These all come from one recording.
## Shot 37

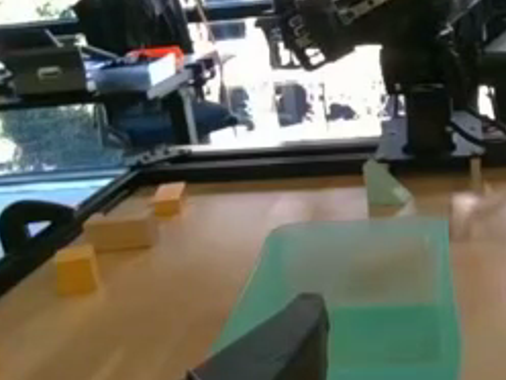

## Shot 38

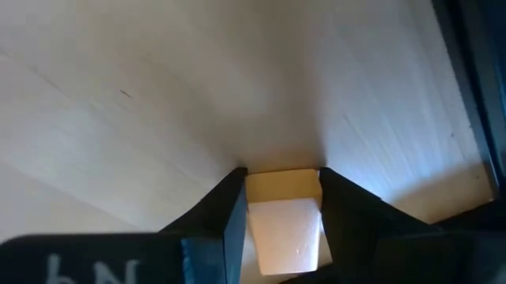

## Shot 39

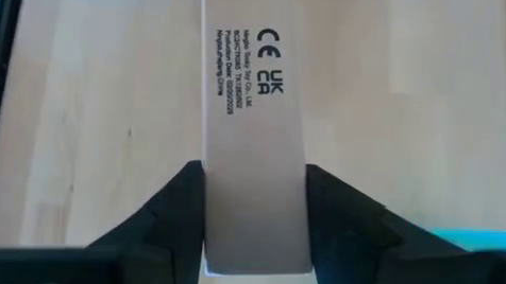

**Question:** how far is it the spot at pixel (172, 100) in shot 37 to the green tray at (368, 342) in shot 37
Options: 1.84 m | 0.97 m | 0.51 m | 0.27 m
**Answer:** 1.84 m

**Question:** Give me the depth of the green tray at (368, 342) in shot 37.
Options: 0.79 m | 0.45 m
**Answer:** 0.45 m

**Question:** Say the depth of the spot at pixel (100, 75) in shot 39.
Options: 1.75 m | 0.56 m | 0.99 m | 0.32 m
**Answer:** 0.32 m

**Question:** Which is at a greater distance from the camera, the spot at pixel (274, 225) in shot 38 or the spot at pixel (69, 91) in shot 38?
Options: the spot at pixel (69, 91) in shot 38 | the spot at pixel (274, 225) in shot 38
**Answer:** the spot at pixel (274, 225) in shot 38

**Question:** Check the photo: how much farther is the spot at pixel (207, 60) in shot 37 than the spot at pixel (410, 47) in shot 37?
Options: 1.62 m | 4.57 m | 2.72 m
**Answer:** 1.62 m

